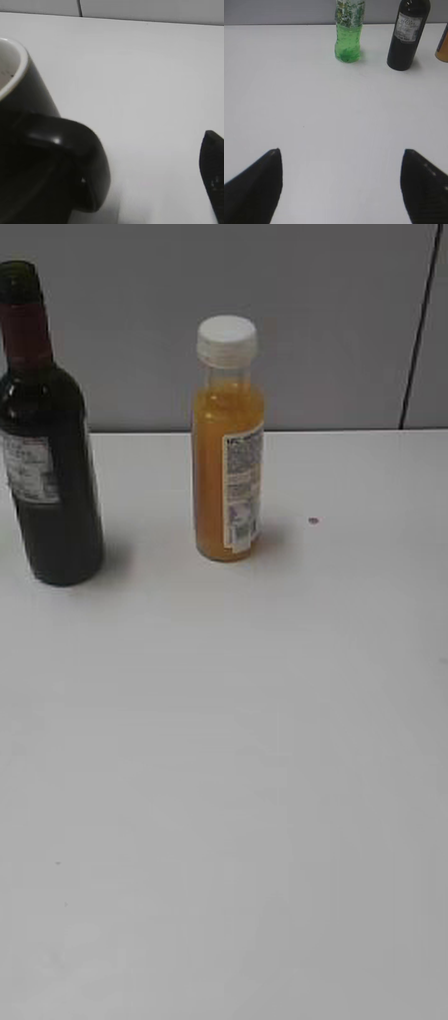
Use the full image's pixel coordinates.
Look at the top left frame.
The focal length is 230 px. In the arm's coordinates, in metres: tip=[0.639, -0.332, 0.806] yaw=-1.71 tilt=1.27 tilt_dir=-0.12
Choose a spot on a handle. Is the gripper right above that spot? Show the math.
Handle: at (91, 151)
Where the gripper would land: (145, 186)
Gap right in the image ~ -0.019 m
Gap up in the image ~ -0.019 m (as if seen from straight overhead; perspective puts the point's pixel above the landing spot)
Image right, in the arm's axes = (cos(yaw), sin(yaw)) = (cos(-1.71), sin(-1.71)) = (-0.139, -0.990)
Image up, in the arm's axes = (-sin(yaw), cos(yaw)) = (0.990, -0.139)
Move = gap right * image right + gap up * image up = -0.019 * (-0.139, -0.990) + (-0.019) * (0.990, -0.139) = (-0.016, 0.021) m
Target = tip + move = (0.639, -0.332) + (-0.016, 0.021) = (0.623, -0.311) m
Distance to move = sqrt((-0.016)**2 + 0.021**2) = 0.026 m
Lined up (within 0.02 m)? 0.026 >= 0.02, so no
